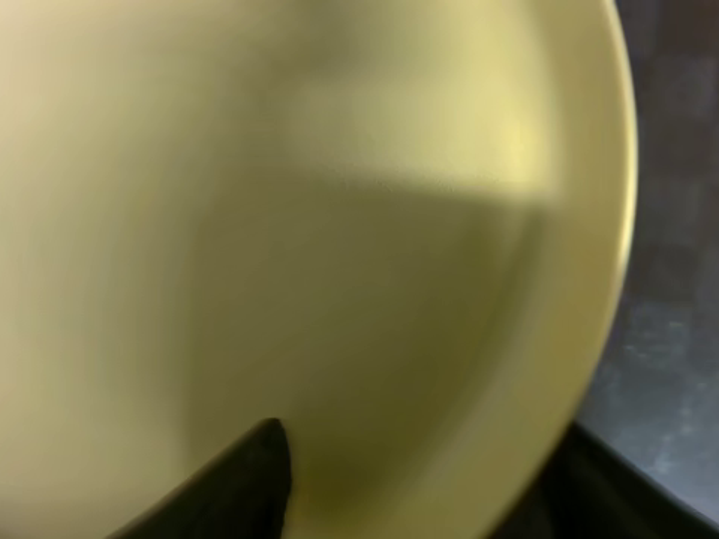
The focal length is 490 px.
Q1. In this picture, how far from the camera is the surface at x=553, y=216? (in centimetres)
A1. 9.1

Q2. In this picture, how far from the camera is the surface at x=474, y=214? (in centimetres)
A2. 9.7

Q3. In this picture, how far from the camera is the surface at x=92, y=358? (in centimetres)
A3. 11.1

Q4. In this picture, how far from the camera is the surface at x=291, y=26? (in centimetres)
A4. 10.6

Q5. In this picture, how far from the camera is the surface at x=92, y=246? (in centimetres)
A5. 11.4

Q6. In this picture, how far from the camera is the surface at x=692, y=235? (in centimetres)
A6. 9.2

